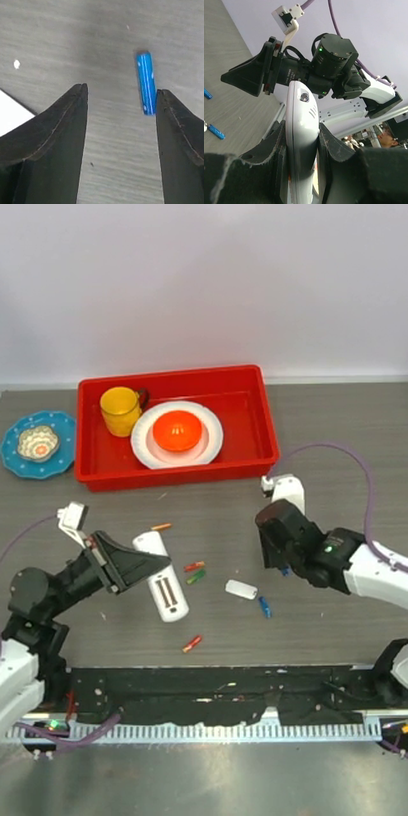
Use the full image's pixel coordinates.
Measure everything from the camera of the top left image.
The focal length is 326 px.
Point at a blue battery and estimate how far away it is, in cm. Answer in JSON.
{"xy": [145, 82], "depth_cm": 22.1}
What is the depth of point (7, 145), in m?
0.08
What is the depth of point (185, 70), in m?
0.23
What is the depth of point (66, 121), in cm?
10.1
